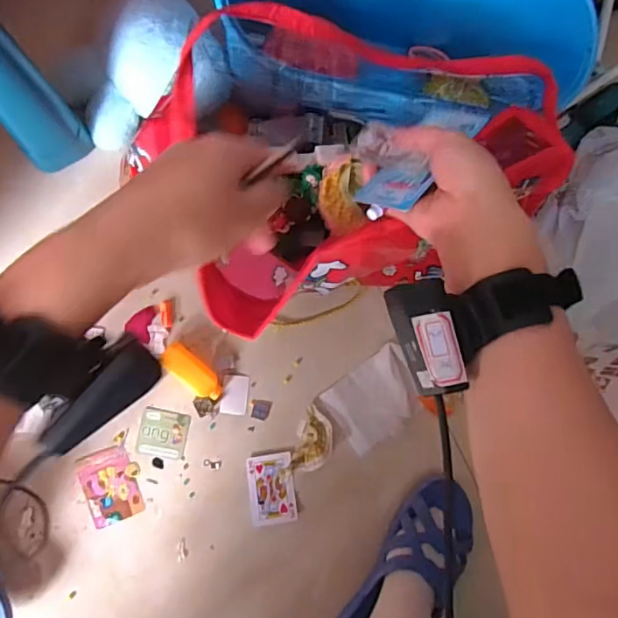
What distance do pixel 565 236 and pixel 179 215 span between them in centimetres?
59.6

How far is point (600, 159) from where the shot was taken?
0.656m

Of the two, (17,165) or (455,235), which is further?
(17,165)

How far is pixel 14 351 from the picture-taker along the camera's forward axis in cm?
21.8

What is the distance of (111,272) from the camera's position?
230 millimetres

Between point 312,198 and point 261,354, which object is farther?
point 261,354

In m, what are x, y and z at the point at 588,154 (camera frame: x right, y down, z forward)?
(0.353, -0.196, 0.668)

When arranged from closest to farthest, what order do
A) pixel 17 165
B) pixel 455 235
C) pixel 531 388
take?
pixel 531 388 → pixel 455 235 → pixel 17 165

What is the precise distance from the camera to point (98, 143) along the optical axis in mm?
621

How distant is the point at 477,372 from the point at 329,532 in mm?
443

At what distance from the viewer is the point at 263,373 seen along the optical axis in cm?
67.2

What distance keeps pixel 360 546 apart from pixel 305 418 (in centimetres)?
17.5

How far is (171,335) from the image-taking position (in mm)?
648

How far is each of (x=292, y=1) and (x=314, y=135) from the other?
0.173 metres

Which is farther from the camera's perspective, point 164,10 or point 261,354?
point 261,354

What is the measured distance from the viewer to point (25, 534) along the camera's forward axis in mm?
613

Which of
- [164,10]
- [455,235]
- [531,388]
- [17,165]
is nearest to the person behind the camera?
[531,388]

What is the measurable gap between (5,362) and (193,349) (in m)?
0.439

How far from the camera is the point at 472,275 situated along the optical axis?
1.096 ft

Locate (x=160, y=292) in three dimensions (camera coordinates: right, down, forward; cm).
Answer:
(-18.7, -2.1, 64.8)

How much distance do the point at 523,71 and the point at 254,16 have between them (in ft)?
0.888

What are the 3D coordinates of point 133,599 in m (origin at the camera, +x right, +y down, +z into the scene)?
(-0.211, 0.347, 0.633)

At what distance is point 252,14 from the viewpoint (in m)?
0.427
